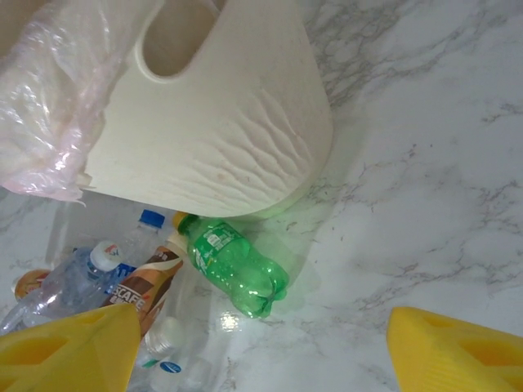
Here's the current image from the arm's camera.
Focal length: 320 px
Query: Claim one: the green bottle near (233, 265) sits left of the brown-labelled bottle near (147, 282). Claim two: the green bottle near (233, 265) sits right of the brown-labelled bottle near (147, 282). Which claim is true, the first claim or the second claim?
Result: the second claim
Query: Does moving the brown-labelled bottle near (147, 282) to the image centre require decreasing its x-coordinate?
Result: no
